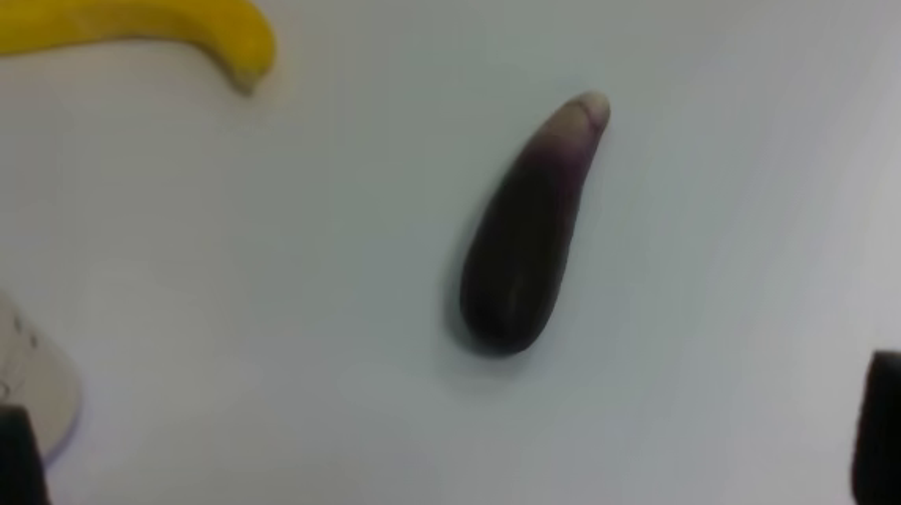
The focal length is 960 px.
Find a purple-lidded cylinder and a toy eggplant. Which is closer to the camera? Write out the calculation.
Purple-lidded cylinder: pixel (32, 383), depth ~ 35.3 cm
Toy eggplant: pixel (526, 233), depth ~ 41.0 cm
Comparison: 35.3 < 41.0
Answer: purple-lidded cylinder
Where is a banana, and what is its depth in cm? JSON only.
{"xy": [142, 11], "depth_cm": 50.8}
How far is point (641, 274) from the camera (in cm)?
43.4
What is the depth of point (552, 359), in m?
0.410
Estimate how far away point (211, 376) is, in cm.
40.6
